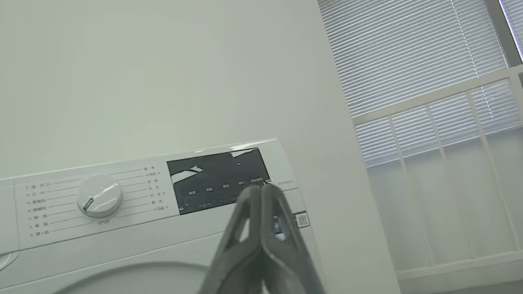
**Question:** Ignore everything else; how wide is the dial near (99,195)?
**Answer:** around 0.056 m

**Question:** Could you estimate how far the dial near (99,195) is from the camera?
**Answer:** around 0.438 m

